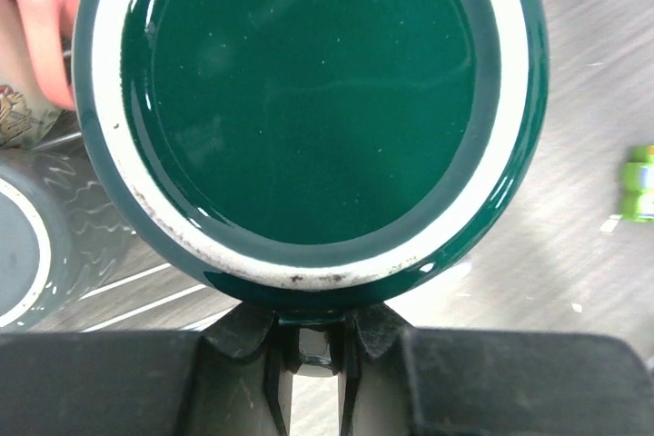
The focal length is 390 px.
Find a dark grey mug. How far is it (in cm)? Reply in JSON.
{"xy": [33, 232], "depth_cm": 16.1}
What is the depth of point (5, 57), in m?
0.16
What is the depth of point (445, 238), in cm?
9.4
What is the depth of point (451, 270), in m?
0.35
